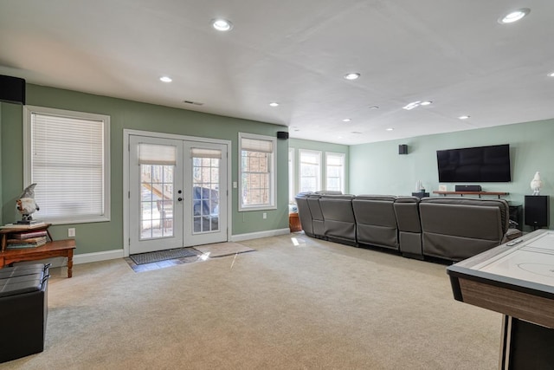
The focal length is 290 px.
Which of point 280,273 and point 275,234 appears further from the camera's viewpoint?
point 275,234

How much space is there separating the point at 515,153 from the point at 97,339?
818cm

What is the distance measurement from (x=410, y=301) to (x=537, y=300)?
6.26 ft

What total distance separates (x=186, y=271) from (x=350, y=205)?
9.26 ft

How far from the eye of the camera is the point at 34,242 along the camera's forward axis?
3521mm

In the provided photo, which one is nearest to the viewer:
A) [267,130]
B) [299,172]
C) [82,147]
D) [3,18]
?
[3,18]

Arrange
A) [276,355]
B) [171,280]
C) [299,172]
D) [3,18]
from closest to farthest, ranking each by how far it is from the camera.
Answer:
[276,355], [3,18], [171,280], [299,172]

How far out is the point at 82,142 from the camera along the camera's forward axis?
425 cm

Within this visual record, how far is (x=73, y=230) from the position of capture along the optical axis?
4.13 meters

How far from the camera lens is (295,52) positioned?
2955mm

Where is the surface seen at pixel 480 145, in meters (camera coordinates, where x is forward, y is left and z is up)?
(7.04, -4.92, 0.96)

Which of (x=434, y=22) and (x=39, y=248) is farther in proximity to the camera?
(x=39, y=248)

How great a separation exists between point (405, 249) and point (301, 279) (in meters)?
1.91

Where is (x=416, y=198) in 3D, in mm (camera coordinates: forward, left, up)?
(4203, -2016, -200)

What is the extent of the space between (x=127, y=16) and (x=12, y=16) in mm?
917

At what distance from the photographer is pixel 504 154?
21.6 feet

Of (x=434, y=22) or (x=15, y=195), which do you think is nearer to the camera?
(x=434, y=22)

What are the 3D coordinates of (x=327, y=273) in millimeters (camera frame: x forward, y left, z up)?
(3666, -637, -1110)

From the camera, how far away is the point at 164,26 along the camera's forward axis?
8.04 feet

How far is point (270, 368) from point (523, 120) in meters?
7.36

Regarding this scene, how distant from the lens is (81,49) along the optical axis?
2.88 meters

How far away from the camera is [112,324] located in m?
2.38

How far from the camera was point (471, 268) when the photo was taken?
51.7 inches
